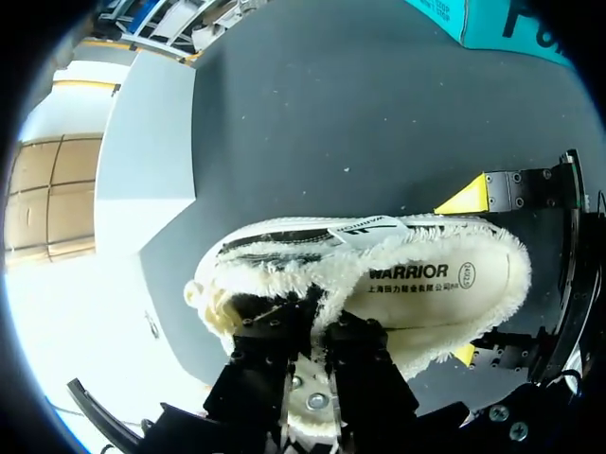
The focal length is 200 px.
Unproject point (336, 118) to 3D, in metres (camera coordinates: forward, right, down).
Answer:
(0.146, 0.023, -0.095)

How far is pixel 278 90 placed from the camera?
0.17 meters

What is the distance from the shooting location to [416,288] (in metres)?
0.11

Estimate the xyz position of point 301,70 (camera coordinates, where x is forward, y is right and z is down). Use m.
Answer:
(0.154, -0.008, -0.166)

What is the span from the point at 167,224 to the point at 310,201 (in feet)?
0.93

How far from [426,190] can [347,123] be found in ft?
0.26

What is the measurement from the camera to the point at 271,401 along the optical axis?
4.6 centimetres

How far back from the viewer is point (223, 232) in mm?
214

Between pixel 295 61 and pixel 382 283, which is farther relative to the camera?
pixel 295 61

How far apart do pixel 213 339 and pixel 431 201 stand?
334mm

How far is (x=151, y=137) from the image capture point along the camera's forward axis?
174 mm

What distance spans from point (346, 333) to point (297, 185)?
12.4cm

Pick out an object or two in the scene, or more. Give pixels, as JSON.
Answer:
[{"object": "fleecy tongue", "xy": [338, 281]}]

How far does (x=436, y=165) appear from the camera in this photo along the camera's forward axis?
115 mm

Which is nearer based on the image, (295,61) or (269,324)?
(269,324)

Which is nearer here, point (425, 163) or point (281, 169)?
point (425, 163)

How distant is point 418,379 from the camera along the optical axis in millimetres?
127

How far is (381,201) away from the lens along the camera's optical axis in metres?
0.14
